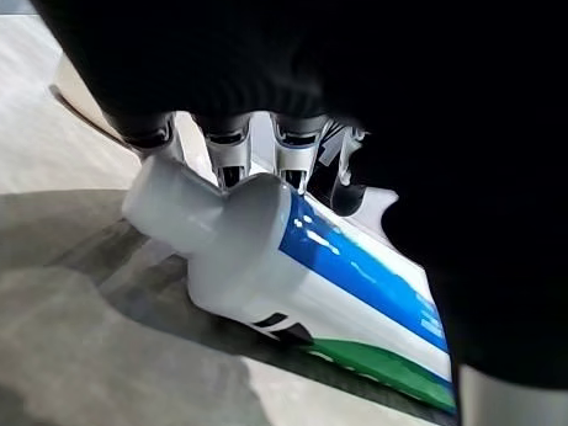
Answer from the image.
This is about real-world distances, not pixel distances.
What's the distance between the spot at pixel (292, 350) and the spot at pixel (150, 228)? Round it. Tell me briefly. Best guess: 0.08 m.
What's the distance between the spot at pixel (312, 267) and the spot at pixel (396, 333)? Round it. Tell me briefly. Best guess: 0.05 m.
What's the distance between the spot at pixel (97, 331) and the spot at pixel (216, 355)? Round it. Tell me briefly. Best guess: 0.04 m.
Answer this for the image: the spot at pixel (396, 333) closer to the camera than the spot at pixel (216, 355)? No
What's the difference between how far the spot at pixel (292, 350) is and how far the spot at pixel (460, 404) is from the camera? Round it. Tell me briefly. 0.07 m behind.
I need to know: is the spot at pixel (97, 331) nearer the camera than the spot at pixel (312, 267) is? Yes
